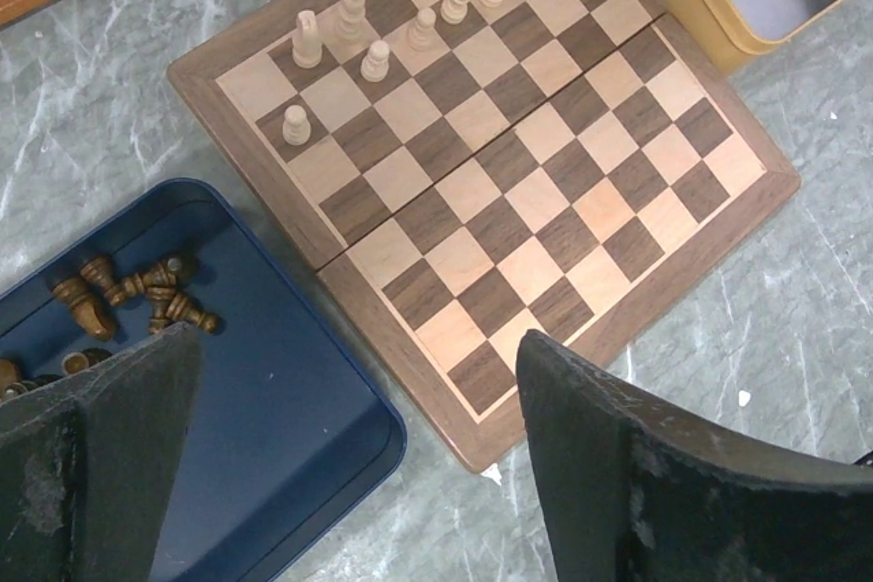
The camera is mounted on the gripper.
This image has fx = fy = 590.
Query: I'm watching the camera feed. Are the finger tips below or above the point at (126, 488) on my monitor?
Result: above
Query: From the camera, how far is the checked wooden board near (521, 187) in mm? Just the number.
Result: 351
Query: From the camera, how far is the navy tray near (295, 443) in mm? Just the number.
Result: 334
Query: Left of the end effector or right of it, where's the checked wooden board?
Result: right
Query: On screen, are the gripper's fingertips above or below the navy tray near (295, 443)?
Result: above
